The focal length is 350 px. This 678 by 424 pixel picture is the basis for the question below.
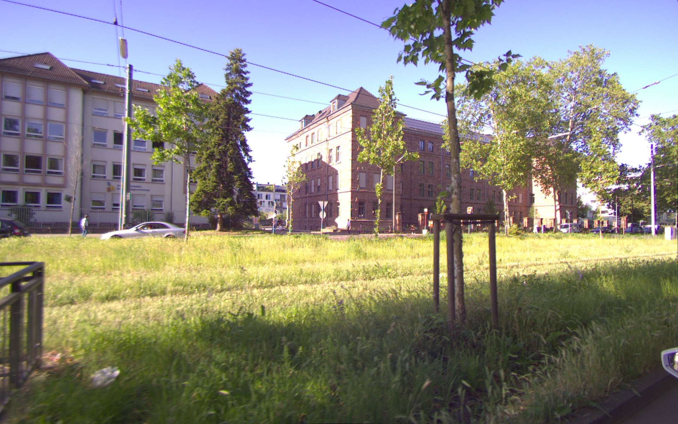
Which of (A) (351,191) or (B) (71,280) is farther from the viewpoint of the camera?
(A) (351,191)

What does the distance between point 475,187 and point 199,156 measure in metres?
52.0

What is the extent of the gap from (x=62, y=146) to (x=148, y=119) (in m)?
27.8

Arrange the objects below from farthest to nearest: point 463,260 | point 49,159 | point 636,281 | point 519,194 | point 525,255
point 519,194, point 49,159, point 525,255, point 636,281, point 463,260

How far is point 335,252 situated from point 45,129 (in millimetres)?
36925

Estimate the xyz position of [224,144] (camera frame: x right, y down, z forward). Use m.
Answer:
(-11.09, -6.40, 32.99)

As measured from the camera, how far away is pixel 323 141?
5210 centimetres

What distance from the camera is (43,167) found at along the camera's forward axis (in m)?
33.6

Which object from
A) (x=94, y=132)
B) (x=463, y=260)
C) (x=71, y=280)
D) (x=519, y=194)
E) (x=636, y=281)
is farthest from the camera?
(x=519, y=194)

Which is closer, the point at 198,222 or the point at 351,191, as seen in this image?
the point at 198,222

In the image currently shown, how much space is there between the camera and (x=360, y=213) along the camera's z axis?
47017 millimetres

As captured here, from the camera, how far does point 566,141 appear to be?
1713 inches

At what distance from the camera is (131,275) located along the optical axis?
7121 millimetres

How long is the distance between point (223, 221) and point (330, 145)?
64.7 feet

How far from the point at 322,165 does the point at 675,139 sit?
175 ft

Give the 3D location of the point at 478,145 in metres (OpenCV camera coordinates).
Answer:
(15.17, -7.38, 38.44)

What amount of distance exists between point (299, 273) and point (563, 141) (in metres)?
46.5

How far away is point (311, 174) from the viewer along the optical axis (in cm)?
5549

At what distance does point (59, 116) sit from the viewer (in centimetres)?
3427

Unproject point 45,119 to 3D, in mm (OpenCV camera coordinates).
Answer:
(-28772, -8836, 33710)

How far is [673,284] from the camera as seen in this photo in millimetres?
6753

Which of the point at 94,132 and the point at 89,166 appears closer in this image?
the point at 89,166

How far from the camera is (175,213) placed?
3951 centimetres
